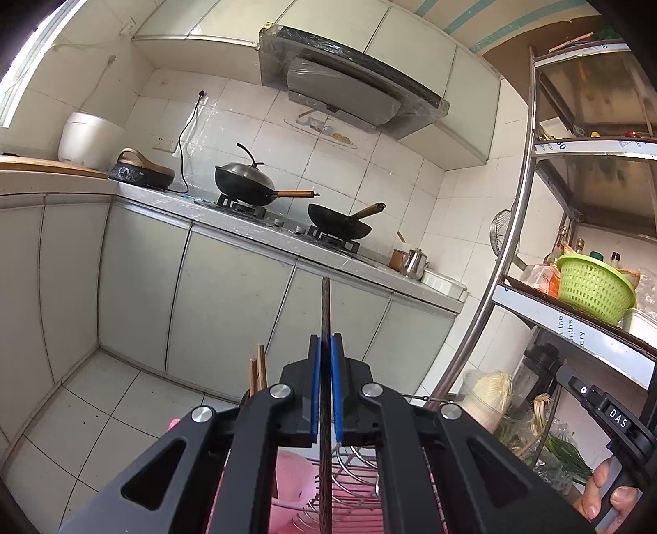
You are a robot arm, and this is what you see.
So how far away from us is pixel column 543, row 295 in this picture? That's 35.8 cm.
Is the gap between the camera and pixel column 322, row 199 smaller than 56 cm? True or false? False.
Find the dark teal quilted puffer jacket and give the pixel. No dark teal quilted puffer jacket in view, so I can't say.
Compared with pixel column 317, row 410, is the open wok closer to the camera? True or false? False.
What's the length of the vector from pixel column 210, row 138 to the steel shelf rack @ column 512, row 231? Estimated: 145.9 cm.
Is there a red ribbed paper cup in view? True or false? False.
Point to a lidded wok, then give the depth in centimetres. column 246, row 181, 94.4 cm
